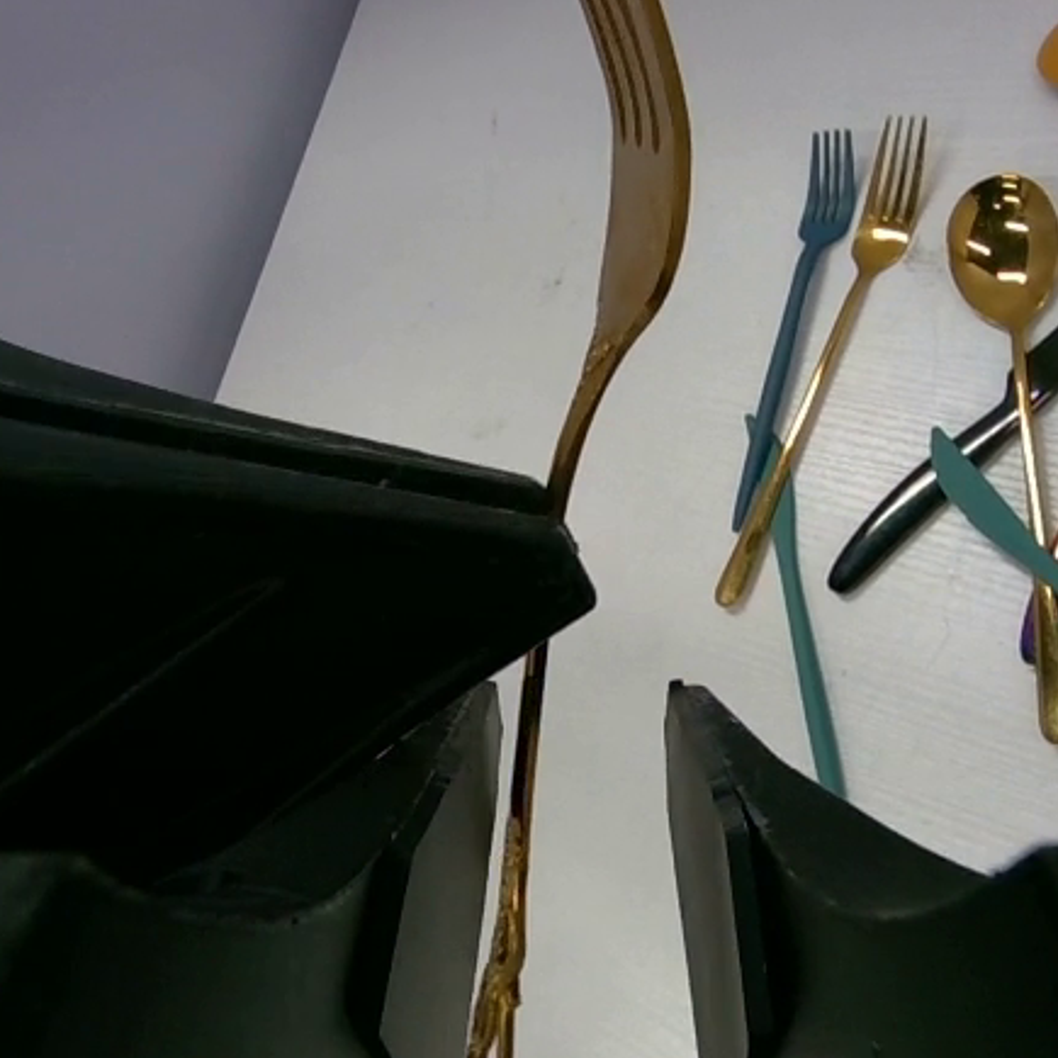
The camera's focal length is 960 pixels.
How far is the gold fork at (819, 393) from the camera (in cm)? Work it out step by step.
Physical size ≈ 21.1 cm
Edges: (748, 591), (919, 120)
Apparent size = √((919 - 748)² + (591 - 120)²) = 501 px
Distance = focal length · physical size / apparent size = 960 · 21.1 / 501 = 40.4 cm
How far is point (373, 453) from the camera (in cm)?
11.8
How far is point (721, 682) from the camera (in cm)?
39.8
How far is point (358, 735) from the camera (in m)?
0.11
